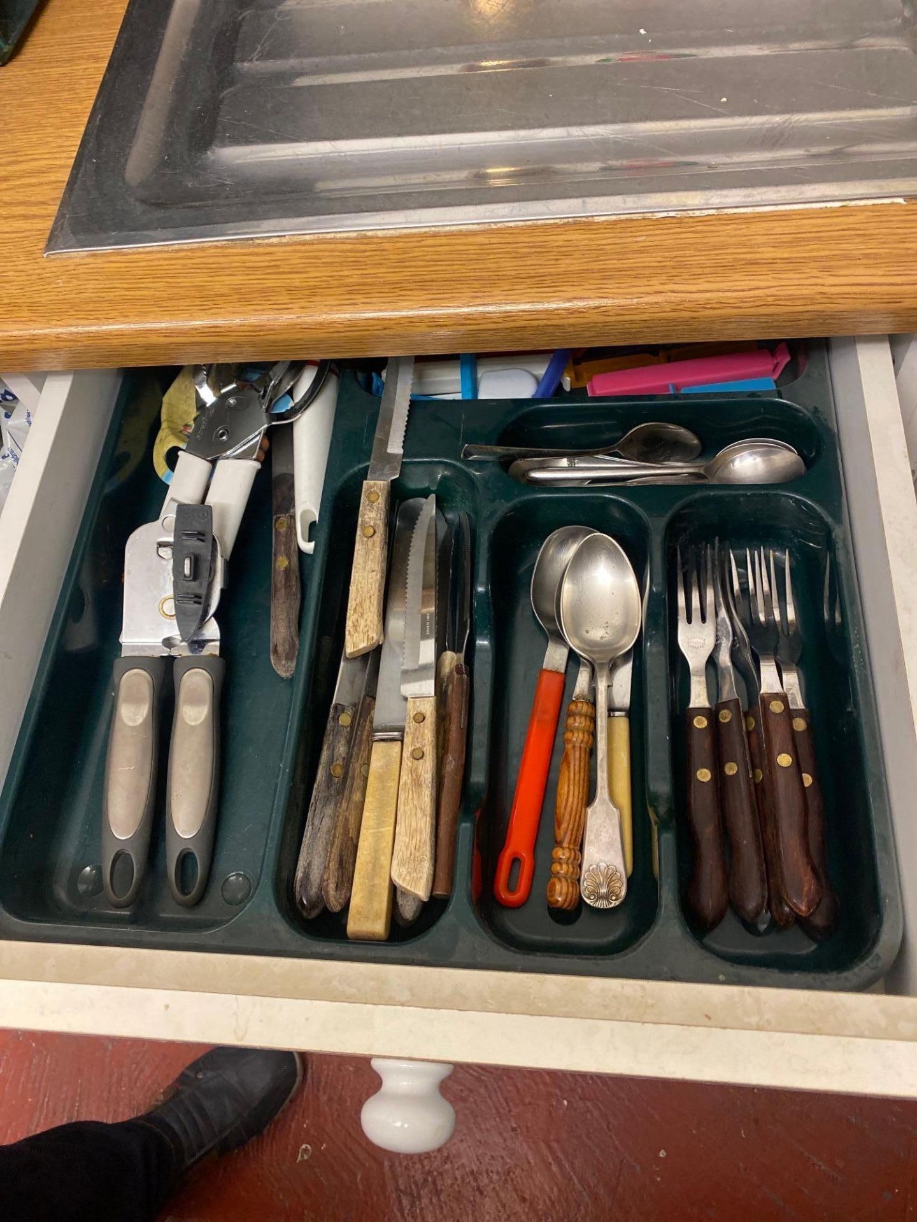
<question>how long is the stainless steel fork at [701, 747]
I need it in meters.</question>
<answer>0.20 meters</answer>
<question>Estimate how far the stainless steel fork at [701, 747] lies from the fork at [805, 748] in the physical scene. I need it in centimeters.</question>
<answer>5 centimeters</answer>
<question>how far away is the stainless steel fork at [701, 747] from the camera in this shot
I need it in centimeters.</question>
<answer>55 centimeters</answer>
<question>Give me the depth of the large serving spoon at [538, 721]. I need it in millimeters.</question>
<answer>584 millimeters</answer>
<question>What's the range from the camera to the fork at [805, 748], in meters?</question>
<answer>0.55 meters</answer>
